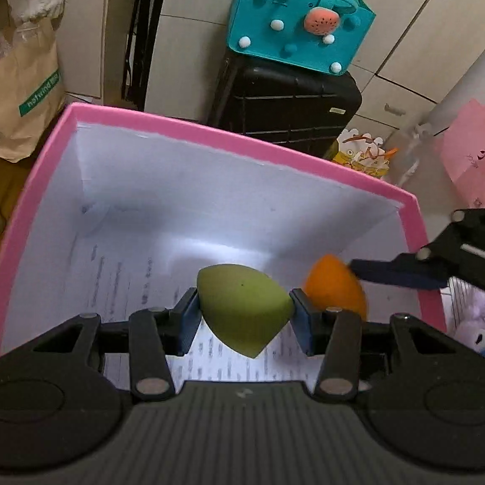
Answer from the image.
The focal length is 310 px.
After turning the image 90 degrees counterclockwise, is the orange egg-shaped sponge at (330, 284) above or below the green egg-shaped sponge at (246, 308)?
above
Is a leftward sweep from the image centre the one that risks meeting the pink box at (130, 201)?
yes
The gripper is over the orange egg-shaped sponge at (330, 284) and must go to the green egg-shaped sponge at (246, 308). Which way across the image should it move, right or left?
left
